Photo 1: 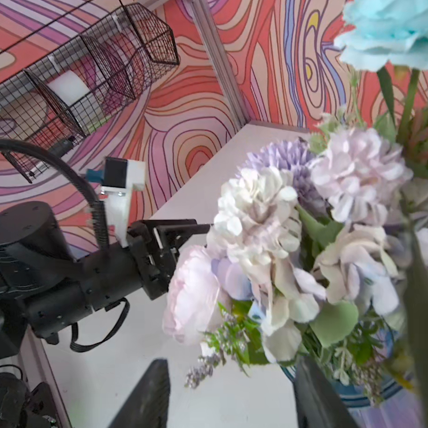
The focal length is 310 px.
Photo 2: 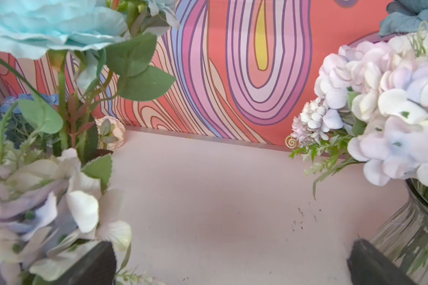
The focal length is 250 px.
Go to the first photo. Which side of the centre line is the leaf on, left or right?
right
